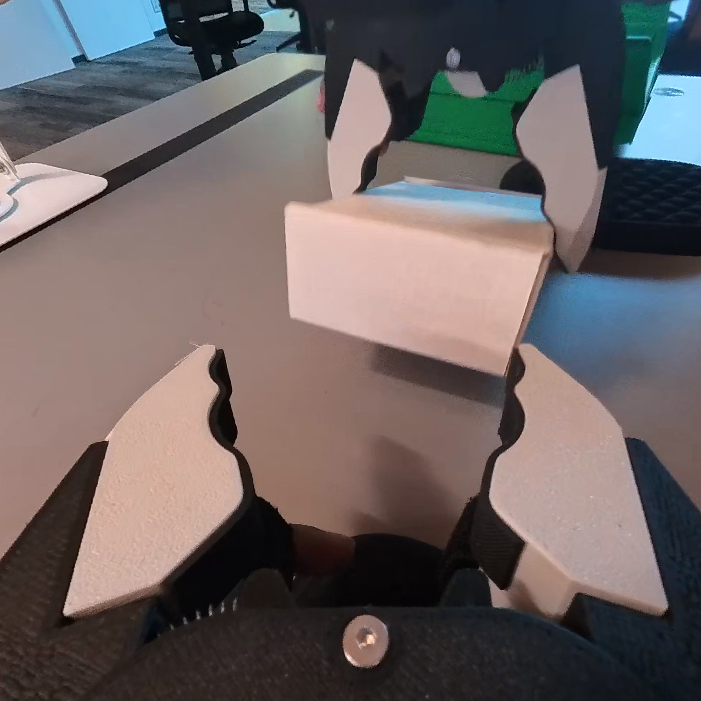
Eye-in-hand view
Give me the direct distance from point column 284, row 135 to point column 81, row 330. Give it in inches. 14.0
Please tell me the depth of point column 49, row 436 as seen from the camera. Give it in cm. 22.7
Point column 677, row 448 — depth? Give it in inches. 7.2
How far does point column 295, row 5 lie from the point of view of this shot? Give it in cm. 307.2
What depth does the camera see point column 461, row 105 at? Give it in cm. 40.4
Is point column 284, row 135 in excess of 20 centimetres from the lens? Yep.
